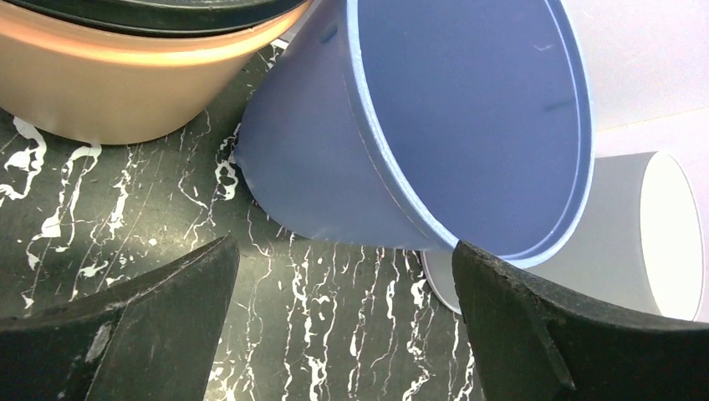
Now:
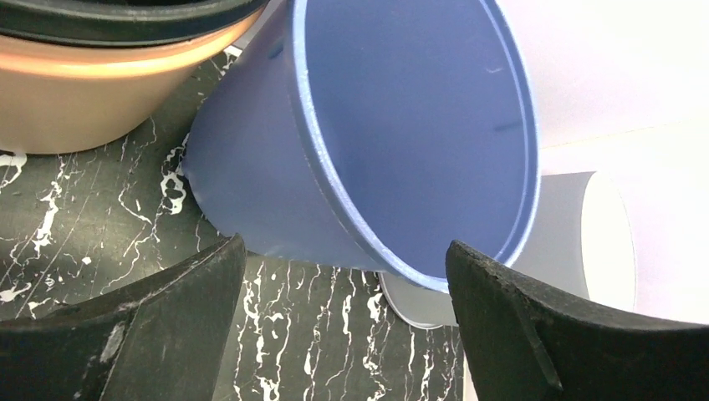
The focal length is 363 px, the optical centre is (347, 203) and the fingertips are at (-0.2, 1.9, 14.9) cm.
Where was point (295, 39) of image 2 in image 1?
[349, 21]
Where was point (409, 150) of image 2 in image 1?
[453, 134]
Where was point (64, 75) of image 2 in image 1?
[132, 63]
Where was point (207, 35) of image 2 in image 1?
[266, 23]
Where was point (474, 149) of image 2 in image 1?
[522, 130]
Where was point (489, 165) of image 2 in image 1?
[539, 146]
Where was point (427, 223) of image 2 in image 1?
[473, 205]
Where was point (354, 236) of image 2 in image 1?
[408, 211]
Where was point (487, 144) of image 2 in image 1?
[536, 124]
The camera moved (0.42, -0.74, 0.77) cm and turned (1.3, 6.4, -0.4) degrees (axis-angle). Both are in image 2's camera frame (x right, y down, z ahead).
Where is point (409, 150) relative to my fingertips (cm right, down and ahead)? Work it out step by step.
Match in image 1: (453, 134)
Lens distortion: small
Without the rotation = (453, 134) rotated by (-1.3, -6.4, 0.4) degrees = (410, 145)
Shift in y = 145 − 150 = -5 px, too small to triangulate
Depth ≈ 36.9 cm
Right of the camera = (x − centre x) × depth / focal length = (409 − 347) × 36.9 / 363 = 6.3 cm
Down from the camera = (y − centre y) × depth / focal length = (150 − 203) × 36.9 / 363 = -5.4 cm
From the fingertips = (right, down, depth) − fingertips = (6.3, -5.4, 36.9) − (-0.2, 1.9, 14.9) = (6.5, -7.3, 22.0) cm
Between the fingers? no
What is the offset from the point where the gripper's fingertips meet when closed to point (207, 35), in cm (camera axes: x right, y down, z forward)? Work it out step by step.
Match in image 1: (266, 23)
Lens distortion: small, but there's too little parallax to triangulate reliably
Depth ≈ 16.1 cm
Right of the camera ≈ -6.3 cm
Down from the camera ≈ -7.6 cm
From the fingertips = (right, down, depth) − fingertips = (-6.3, -7.6, 16.1) − (-0.2, 1.9, 14.9) = (-6.1, -9.5, 1.2) cm
Between the fingers? no
